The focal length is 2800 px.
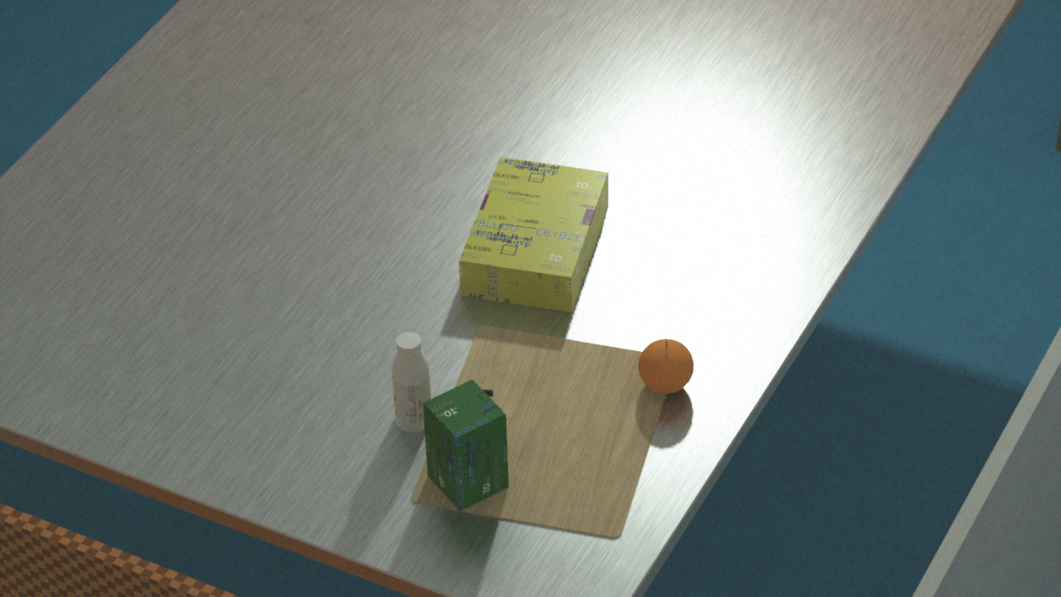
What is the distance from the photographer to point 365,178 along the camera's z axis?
3818mm

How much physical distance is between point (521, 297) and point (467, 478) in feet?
1.21

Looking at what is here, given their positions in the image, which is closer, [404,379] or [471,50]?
[404,379]

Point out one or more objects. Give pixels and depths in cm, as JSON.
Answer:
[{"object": "box", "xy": [535, 235], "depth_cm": 363.1}]

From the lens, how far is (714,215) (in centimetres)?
374.5

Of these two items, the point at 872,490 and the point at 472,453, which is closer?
the point at 472,453

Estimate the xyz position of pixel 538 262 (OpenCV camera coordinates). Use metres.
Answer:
(0.010, -0.046, 3.591)

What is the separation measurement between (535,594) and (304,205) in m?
0.77

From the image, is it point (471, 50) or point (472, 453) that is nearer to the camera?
point (472, 453)

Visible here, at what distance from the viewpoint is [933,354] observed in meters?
4.60

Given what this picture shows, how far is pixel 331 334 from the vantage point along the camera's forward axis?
3588 millimetres

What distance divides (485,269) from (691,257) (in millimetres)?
285

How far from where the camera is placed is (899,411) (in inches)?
177.18

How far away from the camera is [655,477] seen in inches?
133.39

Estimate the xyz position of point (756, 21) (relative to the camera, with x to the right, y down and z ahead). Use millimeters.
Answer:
(328, -403, 4065)

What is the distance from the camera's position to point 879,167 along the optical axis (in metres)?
3.81

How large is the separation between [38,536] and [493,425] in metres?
0.56

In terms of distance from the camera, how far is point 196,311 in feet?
11.90
